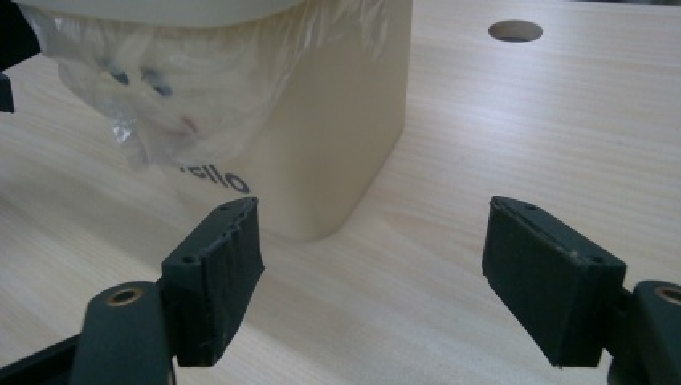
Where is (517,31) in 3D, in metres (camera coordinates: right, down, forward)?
(0.185, -0.167, 0.360)

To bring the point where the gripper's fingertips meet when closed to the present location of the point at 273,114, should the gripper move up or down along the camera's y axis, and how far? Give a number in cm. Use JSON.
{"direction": "up", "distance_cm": 3.8}

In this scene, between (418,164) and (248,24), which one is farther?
(418,164)

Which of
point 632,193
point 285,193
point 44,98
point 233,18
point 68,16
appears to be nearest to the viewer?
point 233,18

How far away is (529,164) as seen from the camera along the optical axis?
8.98 inches

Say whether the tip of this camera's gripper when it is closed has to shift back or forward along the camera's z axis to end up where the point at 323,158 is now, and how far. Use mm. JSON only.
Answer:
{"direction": "forward", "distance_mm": 55}

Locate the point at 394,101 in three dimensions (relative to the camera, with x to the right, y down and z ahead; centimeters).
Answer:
(3.5, -5.9, 22.6)

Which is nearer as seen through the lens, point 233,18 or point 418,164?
point 233,18

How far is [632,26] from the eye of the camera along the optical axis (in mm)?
327

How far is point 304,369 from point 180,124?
0.404 ft

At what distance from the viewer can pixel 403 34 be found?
0.674 feet

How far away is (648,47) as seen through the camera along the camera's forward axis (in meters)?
0.302

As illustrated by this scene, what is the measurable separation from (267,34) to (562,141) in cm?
21.7

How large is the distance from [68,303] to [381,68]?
0.225m

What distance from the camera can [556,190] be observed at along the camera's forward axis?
0.212 meters

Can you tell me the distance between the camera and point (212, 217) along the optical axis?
8.4 centimetres

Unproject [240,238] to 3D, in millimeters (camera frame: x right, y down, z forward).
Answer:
(-23, 11, 80)

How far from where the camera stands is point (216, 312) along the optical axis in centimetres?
6.8

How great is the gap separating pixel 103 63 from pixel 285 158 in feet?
0.263

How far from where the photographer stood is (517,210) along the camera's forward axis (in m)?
0.084

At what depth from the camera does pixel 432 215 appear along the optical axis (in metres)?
0.211

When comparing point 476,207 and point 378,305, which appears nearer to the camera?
point 378,305

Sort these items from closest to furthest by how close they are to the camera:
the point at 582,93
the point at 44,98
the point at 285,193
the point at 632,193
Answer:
the point at 285,193
the point at 632,193
the point at 582,93
the point at 44,98

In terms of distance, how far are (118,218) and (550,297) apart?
26.0cm

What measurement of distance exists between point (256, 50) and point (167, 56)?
0.033 metres

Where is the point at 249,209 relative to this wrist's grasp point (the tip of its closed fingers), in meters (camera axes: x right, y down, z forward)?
(-0.031, -0.002, -0.025)

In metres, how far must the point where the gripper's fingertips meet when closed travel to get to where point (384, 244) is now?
0.094
